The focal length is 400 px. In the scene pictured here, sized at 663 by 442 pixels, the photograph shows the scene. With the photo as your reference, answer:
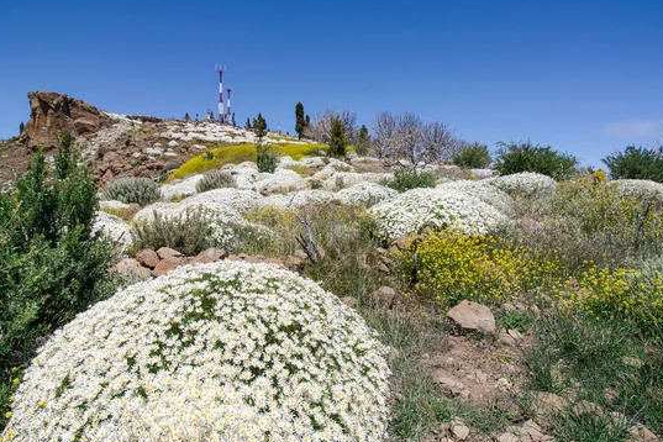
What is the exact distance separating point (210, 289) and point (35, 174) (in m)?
2.56

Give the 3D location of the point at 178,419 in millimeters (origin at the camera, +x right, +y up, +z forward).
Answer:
(-757, -979, 1941)

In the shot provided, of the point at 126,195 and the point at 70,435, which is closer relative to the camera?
the point at 70,435

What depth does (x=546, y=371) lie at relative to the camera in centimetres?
343

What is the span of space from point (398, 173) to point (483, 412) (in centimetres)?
1135

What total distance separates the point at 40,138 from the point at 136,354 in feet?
160

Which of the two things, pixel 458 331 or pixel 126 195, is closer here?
pixel 458 331

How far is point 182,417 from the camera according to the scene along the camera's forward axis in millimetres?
1949

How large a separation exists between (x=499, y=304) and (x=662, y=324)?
1517 mm

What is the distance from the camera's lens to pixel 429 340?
3976 millimetres

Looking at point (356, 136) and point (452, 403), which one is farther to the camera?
point (356, 136)

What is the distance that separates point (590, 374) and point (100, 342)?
387cm

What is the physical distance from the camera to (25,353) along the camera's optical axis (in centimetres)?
316

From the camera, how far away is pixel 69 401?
2.28 meters

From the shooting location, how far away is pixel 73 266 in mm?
3676

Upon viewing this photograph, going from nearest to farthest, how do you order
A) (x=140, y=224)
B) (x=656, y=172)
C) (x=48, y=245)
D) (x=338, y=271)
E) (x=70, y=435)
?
1. (x=70, y=435)
2. (x=48, y=245)
3. (x=338, y=271)
4. (x=140, y=224)
5. (x=656, y=172)

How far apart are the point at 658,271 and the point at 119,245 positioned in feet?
23.6

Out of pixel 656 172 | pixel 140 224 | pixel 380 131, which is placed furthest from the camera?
pixel 380 131

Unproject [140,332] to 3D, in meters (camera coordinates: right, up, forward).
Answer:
(-1.25, -0.73, 2.56)

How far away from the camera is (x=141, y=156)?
101 ft

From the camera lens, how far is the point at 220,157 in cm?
2774

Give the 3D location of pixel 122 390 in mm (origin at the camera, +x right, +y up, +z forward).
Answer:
(-1224, -995, 2295)

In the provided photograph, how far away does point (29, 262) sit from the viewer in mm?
3328
